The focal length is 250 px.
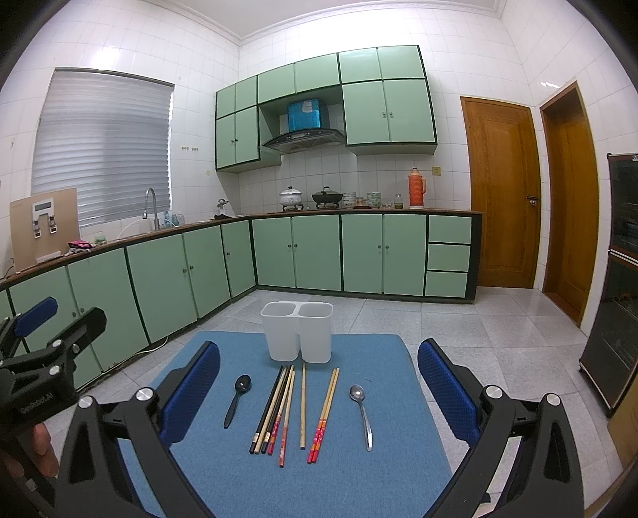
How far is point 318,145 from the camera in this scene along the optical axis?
2347 mm

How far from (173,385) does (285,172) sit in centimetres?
288.5

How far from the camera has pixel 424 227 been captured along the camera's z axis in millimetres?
1806

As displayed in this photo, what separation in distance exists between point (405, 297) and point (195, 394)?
2.10 meters

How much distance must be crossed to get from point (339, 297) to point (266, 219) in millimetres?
1028

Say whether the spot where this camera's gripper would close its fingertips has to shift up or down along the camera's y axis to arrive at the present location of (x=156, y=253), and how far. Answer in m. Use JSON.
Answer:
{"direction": "up", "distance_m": 0.157}

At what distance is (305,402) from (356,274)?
1.78 metres

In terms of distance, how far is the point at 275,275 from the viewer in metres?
2.45

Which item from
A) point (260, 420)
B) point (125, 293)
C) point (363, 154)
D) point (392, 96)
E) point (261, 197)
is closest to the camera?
point (260, 420)

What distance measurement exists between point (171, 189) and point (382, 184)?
211.3 cm

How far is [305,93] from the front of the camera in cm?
192.5

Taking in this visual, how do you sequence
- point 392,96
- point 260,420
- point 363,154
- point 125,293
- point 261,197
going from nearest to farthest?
point 260,420
point 125,293
point 392,96
point 363,154
point 261,197

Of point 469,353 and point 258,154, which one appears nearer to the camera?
point 469,353

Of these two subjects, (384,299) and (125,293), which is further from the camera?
(384,299)

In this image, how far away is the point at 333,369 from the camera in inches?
19.35

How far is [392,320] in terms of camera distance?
171.1 centimetres

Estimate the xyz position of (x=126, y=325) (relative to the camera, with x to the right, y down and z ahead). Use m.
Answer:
(-1.219, 0.343, 1.165)

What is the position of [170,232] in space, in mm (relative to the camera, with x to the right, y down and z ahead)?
(-1046, -273, 1489)

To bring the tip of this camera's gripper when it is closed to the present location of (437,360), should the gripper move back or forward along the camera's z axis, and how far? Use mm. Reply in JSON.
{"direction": "back", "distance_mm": 38}

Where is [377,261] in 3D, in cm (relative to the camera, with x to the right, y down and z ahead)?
(48.9, -8.4, 203.1)

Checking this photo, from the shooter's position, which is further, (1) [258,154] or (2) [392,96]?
(1) [258,154]

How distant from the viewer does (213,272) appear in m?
1.92

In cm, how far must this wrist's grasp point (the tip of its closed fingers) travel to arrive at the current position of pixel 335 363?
42.8

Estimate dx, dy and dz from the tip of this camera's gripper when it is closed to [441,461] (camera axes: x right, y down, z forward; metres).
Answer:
(0.176, 0.239, 0.111)

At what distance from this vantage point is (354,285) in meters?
2.17

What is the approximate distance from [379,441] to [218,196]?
2.87m

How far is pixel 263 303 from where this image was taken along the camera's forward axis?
2166mm
